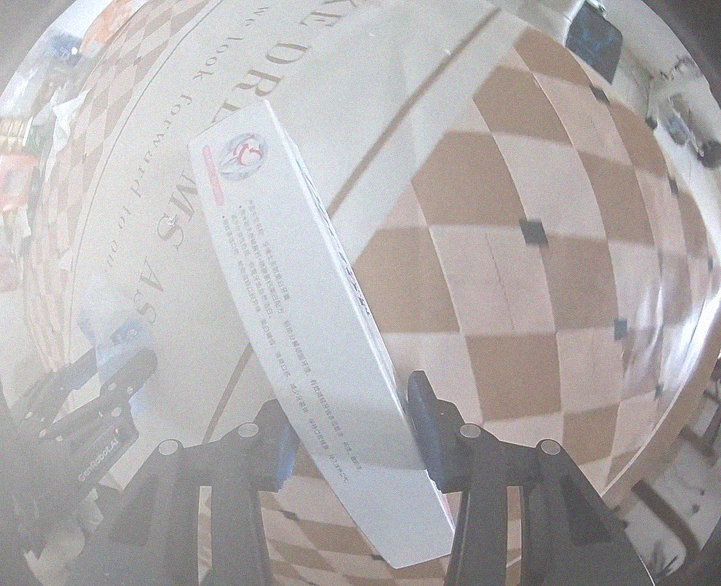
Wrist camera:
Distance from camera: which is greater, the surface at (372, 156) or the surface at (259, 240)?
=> The surface at (372, 156).
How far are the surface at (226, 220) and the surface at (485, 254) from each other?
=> 12.5 cm.
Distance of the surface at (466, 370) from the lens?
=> 14.6 cm.
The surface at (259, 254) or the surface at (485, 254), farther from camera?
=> The surface at (485, 254).
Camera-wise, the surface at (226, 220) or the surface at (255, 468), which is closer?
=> The surface at (255, 468).
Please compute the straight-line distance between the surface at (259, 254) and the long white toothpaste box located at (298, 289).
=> 2.0 cm.
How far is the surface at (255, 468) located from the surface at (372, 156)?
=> 15.2 cm.
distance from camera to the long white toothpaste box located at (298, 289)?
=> 9.7 cm.
